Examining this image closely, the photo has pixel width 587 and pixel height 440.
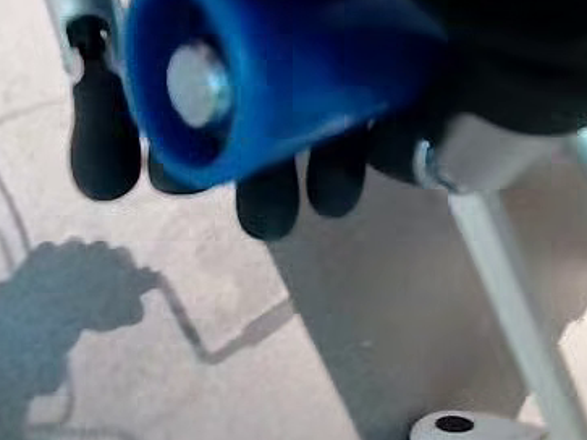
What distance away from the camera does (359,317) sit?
2.097 feet

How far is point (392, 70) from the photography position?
8.7 centimetres

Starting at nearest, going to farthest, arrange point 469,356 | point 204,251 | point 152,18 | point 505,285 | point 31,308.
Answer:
1. point 152,18
2. point 31,308
3. point 505,285
4. point 204,251
5. point 469,356

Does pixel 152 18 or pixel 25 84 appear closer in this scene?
pixel 152 18

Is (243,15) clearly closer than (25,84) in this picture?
Yes

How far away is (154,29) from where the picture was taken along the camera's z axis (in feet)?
0.317

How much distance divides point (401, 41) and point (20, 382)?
0.430 meters

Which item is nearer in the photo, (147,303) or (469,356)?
(147,303)

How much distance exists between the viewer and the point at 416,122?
9.6cm

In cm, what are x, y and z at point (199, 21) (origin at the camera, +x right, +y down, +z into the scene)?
(-1.7, -3.6, 9.3)

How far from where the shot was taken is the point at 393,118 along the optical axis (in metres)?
0.100

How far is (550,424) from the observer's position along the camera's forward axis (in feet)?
1.611

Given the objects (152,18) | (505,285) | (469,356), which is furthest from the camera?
(469,356)

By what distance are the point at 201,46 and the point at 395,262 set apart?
2.068 feet

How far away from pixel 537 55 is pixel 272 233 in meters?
0.068

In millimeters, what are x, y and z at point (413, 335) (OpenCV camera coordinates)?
(158, 154, 688)

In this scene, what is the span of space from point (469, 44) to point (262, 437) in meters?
0.520

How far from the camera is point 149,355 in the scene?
0.471m

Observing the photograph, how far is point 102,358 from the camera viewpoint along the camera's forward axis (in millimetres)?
444

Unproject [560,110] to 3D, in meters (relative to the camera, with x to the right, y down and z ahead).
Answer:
(0.039, -0.016, 0.080)

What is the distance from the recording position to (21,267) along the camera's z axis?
0.417m

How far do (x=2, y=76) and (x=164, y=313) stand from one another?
0.845 ft
